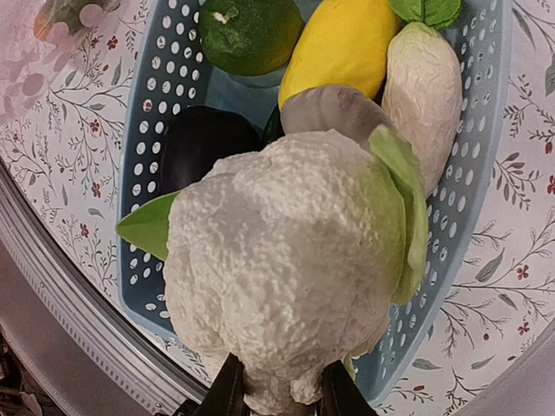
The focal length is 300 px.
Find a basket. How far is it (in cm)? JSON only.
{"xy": [176, 78], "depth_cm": 19.5}
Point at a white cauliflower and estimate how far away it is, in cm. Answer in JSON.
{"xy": [290, 247], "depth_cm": 7.3}
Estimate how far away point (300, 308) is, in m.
0.068
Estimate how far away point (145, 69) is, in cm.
16.5
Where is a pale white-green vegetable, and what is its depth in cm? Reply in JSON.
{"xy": [422, 94], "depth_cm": 13.9}
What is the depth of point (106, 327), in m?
0.343
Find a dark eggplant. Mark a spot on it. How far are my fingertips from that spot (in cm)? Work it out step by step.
Where the fingertips would meet: pixel (282, 358), depth ≈ 9.3 cm
Dark eggplant: pixel (203, 134), depth ≈ 17.5 cm
Ahead = object depth - fingertip depth = 17.5 - 9.3 = 8.2 cm
Right of the fingertips ≈ -4.8 cm
Down from the fingertips ≈ -9.7 cm
Straight-line distance = √(ahead² + right² + down²) = √(8.2² + (-4.8)² + (-9.7)²) = 13.6 cm
